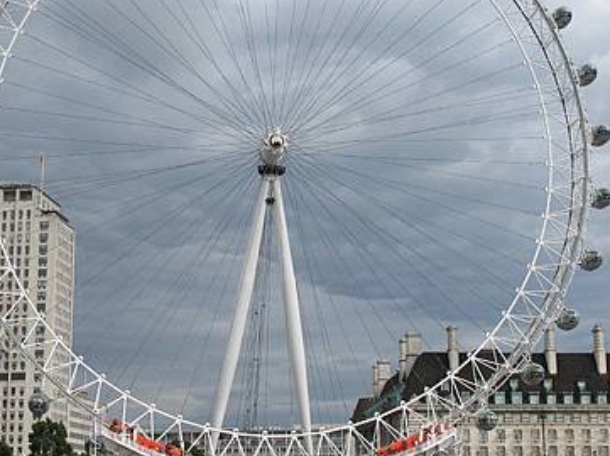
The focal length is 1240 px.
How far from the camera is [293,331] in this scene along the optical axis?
223 feet

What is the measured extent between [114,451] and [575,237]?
95.8 ft

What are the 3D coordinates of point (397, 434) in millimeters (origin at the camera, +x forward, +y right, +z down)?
(73666, 5464, 12163)

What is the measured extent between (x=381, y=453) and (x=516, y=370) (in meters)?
10.2

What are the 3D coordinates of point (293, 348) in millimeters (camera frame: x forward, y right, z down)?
(67967, -649, 6581)

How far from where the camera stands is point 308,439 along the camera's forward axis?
7018 centimetres

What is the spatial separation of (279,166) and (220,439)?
53.0ft

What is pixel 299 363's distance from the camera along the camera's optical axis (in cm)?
6789

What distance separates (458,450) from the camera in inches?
3066

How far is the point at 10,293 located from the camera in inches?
2564

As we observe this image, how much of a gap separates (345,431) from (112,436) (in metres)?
14.1

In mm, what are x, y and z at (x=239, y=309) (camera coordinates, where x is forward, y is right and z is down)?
(67248, -3569, 4427)

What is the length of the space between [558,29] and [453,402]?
2274cm

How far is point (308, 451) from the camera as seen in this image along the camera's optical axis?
2769 inches

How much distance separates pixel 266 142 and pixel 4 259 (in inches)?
602

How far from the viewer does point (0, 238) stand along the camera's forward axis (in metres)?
65.1

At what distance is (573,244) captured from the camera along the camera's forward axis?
69.8 m

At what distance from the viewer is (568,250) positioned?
229 ft
